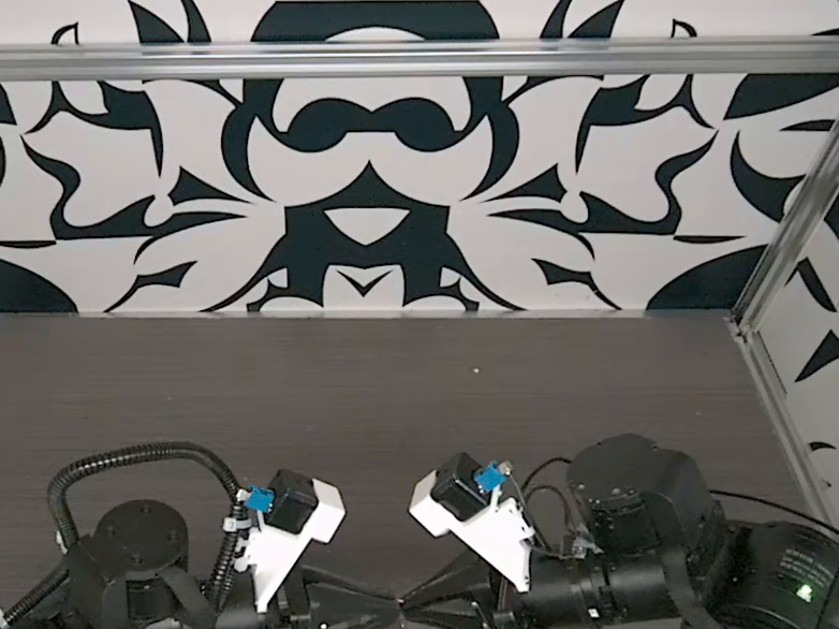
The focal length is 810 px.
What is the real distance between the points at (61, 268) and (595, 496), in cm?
96.0
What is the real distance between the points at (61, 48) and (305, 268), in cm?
43.8
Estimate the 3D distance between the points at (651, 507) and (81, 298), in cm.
100.5
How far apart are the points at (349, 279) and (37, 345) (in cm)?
47.9
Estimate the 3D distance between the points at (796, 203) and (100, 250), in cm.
97.3
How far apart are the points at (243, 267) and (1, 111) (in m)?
0.379
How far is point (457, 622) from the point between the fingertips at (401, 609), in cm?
4.3
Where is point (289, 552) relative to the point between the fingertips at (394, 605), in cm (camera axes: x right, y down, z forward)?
-7.4, -5.2, -6.4
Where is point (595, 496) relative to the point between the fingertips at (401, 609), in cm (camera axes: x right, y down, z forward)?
9.9, -9.9, -13.4
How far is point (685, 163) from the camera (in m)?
1.082
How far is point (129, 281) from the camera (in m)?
1.227
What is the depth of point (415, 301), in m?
1.256
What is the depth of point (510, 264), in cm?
121.8
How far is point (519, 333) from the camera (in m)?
1.256
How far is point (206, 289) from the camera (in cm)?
123.3
